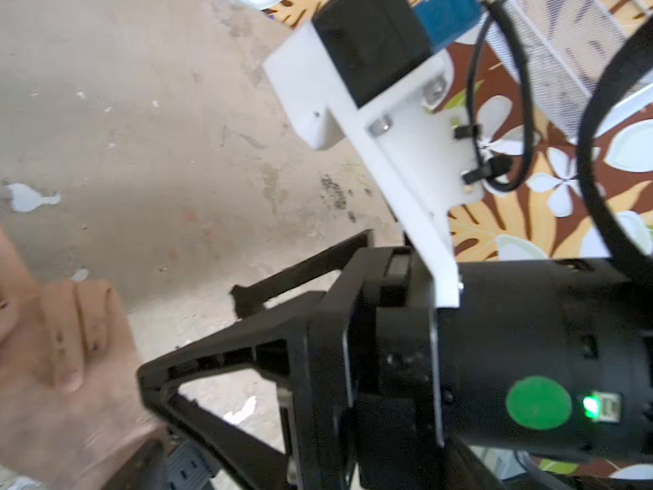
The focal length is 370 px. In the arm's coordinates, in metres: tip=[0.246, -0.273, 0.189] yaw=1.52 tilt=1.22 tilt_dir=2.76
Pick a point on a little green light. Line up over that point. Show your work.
Little green light: at (591, 402)
Spot straight below the gripper: (305, 459)
Error right in the picture ≈ 0.051 m
Error up in the picture ≈ 0.011 m
Picture right, in the arm's axes = (cos(yaw), sin(yaw)) = (cos(1.52), sin(1.52)) = (0.051, 0.999)
Picture up, in the arm's axes = (-sin(yaw), cos(yaw)) = (-0.999, 0.051)
Move = error right * picture right + error up * picture up = 0.051 * (0.051, 0.999) + 0.011 * (-0.999, 0.051) = (-0.008, 0.052) m
Goal = tip + move = (0.246, -0.273) + (-0.008, 0.052) = (0.238, -0.221) m
Distance to move = sqrt((-0.008)^2 + 0.052^2) = 0.053 m
Lined up to begin with (within 0.02 m)? 0.053 >= 0.02, so no
